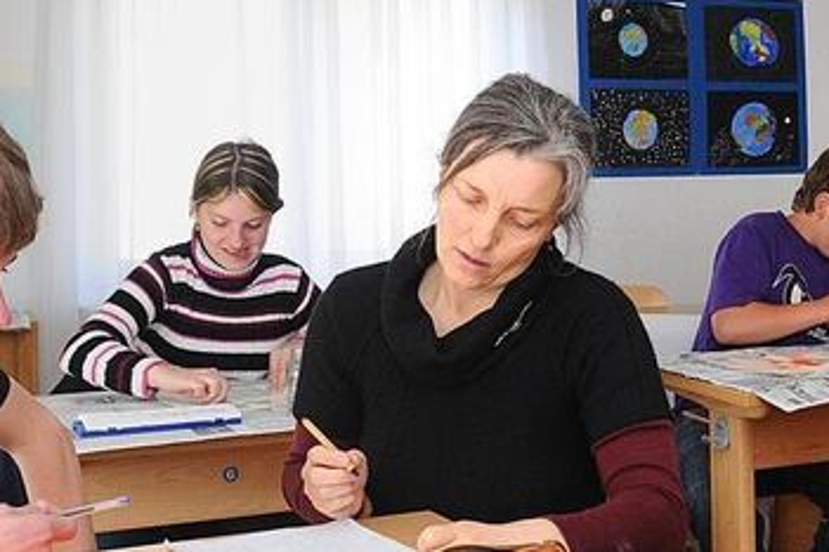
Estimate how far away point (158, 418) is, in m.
2.414
